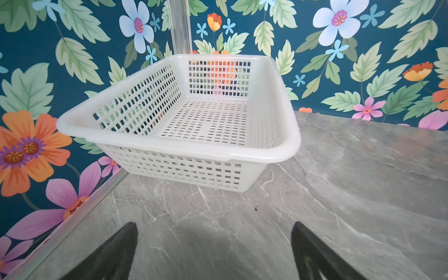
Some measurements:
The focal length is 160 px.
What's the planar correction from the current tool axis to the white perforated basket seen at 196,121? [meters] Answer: The gripper should go 0.038 meters to the left and 0.035 meters down.
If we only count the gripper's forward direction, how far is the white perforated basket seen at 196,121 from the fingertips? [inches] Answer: 10.9 inches ahead.
